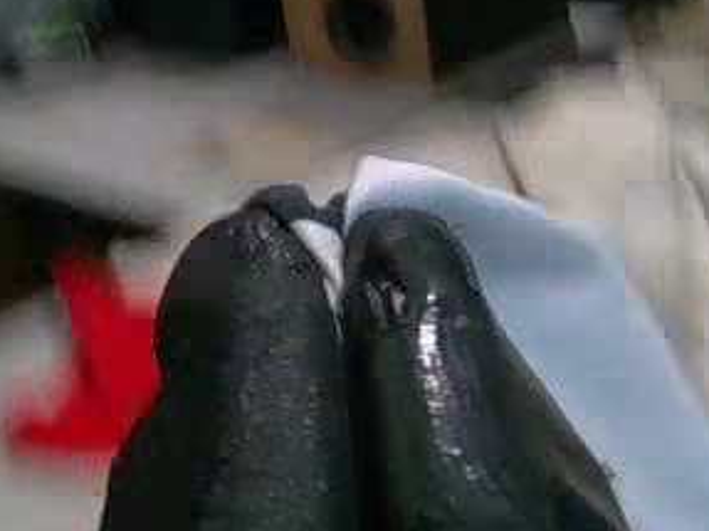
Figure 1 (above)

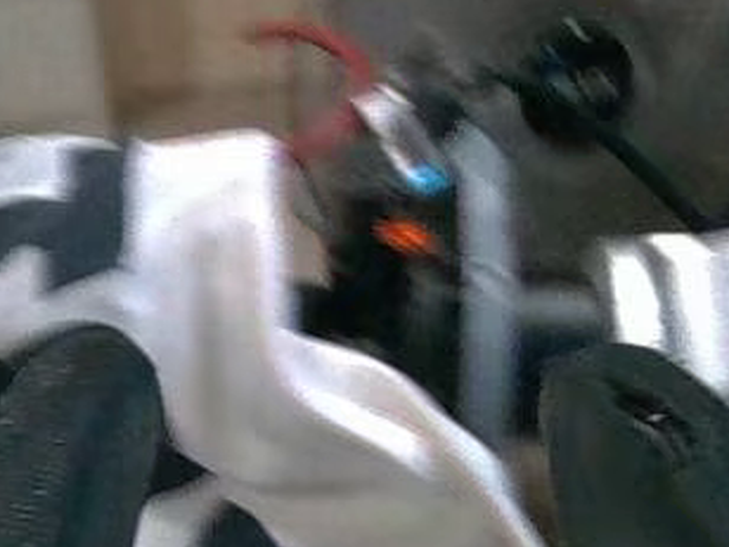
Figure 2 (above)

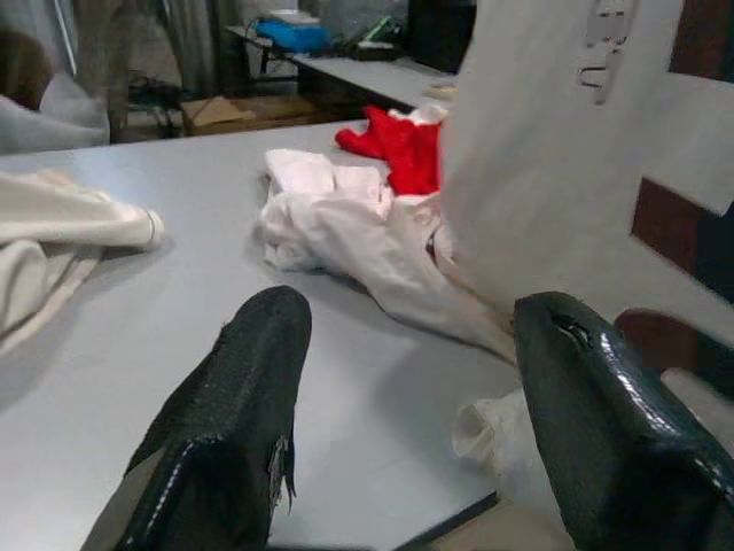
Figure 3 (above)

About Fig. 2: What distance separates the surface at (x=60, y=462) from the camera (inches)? Somewhere near 2.7 in.
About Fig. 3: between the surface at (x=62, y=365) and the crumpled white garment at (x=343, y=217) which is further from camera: It would be the crumpled white garment at (x=343, y=217).
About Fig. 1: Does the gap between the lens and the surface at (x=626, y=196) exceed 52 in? No.
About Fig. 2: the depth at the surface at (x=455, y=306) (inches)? Close to 9.4 in.
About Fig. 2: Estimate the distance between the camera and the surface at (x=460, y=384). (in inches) The depth is 9.2 in.
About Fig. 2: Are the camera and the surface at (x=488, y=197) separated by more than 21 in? No.
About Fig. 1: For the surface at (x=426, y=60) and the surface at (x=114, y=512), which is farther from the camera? The surface at (x=426, y=60) is the farther one.
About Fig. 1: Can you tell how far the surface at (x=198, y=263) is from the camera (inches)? The depth is 3.3 in.
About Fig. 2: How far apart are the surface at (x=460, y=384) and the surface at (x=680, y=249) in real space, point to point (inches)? Estimated: 2.6 in.
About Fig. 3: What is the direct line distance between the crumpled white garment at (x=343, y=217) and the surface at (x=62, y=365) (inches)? It's about 9.4 in.
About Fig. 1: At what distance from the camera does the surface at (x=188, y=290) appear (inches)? The depth is 3.1 in.
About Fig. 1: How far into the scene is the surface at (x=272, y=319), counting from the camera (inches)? 2.9 in or so.
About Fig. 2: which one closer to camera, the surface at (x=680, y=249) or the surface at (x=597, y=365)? It looks like the surface at (x=597, y=365) is nearer.
